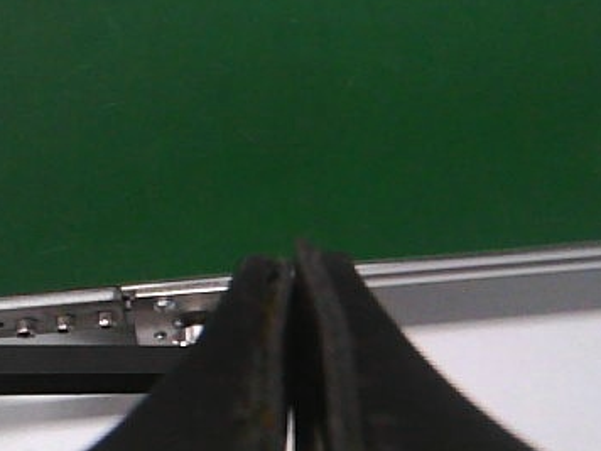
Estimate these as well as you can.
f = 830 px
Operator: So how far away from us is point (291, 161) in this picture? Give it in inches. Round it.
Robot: 13
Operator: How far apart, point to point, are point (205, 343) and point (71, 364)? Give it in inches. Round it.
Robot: 9
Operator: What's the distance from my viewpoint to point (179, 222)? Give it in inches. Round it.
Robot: 13
